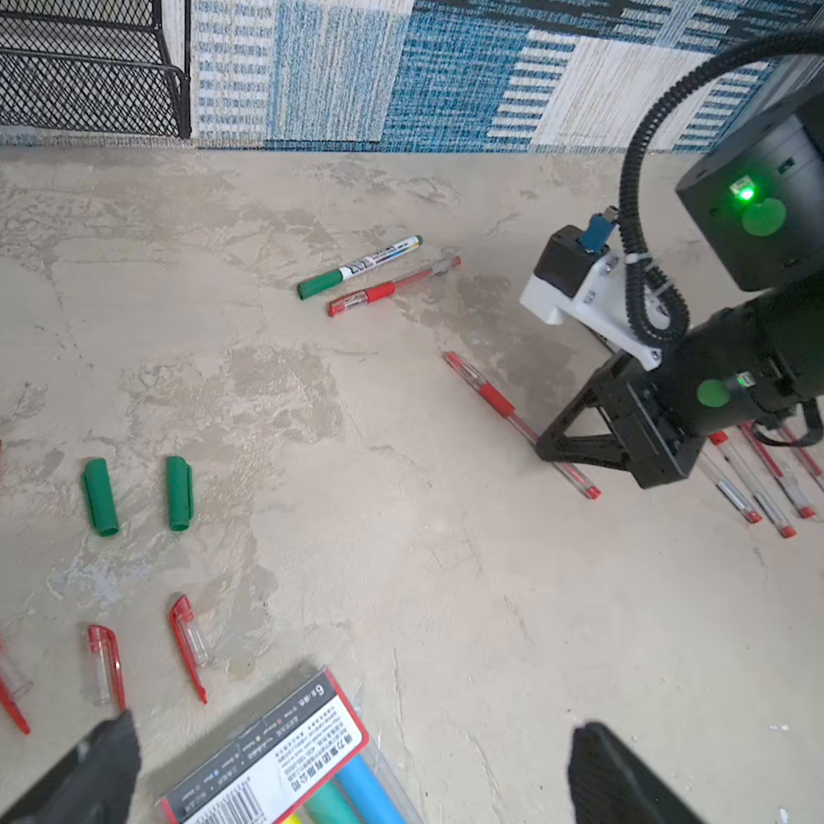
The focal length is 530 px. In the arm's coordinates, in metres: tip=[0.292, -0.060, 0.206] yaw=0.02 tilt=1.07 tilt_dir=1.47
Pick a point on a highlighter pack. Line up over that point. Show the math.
Highlighter pack: pixel (272, 778)
Spot straight below the gripper: (265, 802)
Offset right in the image ≈ 0.002 m
Offset up in the image ≈ 0.009 m
Image right, in the arm's axes = (cos(yaw), sin(yaw)) = (cos(0.02), sin(0.02)) = (1.000, 0.020)
Image up, in the arm's axes = (-sin(yaw), cos(yaw)) = (-0.020, 1.000)
Move = offset right × image right + offset up × image up = 0.002 × (1.000, 0.020) + 0.009 × (-0.020, 1.000) = (0.002, 0.009) m
Target = tip + move = (0.292, -0.060) + (0.002, 0.009) = (0.294, -0.051) m
Length of the move = √(0.002² + 0.009²) = 0.009 m
Lined up before moving (within 0.02 m)? 0.009 < 0.02, so yes
